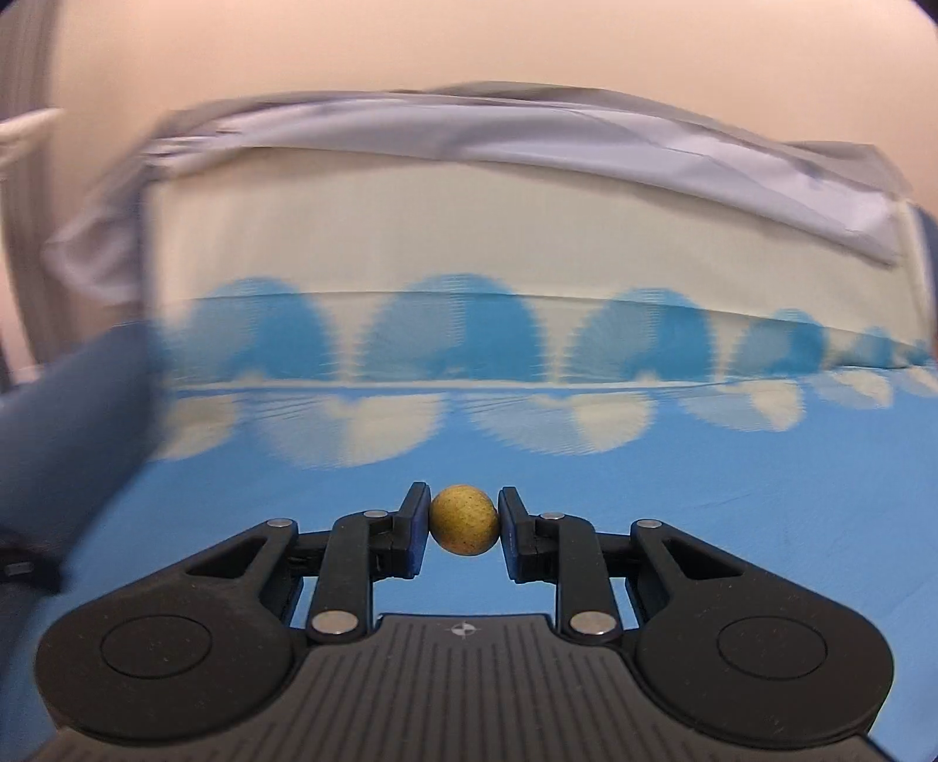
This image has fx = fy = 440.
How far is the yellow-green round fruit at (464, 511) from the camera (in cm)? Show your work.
Actual size ≈ 2.2 cm
Opposite edges: (464, 485), (464, 555)
Size in the image = 555 − 485 = 70 px
Distance from the camera = focal length × actual size / size in the image = 440 × 2.2 / 70 = 13.8 cm
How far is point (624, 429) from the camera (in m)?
0.572
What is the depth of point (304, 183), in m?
0.549
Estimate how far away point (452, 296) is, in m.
0.606
